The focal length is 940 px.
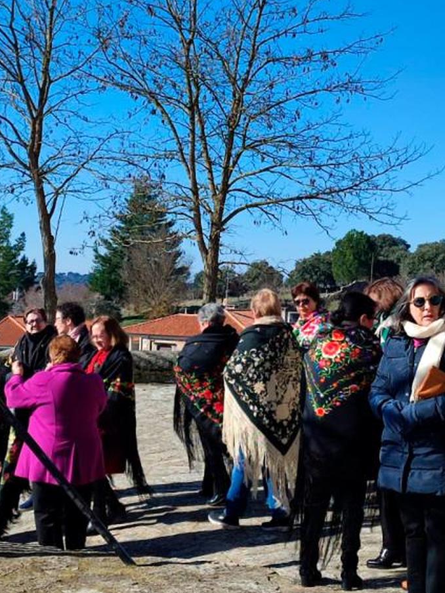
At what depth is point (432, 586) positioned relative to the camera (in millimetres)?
4487

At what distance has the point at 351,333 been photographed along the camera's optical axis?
216 inches

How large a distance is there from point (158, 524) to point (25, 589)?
245 centimetres

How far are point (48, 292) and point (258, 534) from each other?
8.62 m

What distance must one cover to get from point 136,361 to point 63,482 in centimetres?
970

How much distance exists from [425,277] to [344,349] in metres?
0.92

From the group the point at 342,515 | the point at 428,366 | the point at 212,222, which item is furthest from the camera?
the point at 212,222

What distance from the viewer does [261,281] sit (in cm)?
1832

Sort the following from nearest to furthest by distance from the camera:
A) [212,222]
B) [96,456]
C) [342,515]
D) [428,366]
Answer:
[428,366], [342,515], [96,456], [212,222]

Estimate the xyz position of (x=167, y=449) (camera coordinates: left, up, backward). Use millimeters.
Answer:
(631, -1757, -10933)

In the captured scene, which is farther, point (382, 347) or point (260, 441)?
point (260, 441)

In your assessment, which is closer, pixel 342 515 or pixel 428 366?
pixel 428 366

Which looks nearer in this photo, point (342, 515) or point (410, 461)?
point (410, 461)

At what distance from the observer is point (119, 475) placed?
379 inches

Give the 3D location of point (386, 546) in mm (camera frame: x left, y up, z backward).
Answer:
(-1009, -1532, -5873)

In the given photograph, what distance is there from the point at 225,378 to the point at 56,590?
1.93 m

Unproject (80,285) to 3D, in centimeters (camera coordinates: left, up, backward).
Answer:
(1149, 89, -7588)

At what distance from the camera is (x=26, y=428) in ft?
22.4

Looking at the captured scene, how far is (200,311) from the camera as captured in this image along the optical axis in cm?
739

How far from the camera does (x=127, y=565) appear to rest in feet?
18.8

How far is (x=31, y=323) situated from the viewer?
781 cm

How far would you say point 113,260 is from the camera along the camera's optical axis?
6989 centimetres

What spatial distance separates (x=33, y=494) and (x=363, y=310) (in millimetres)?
2581
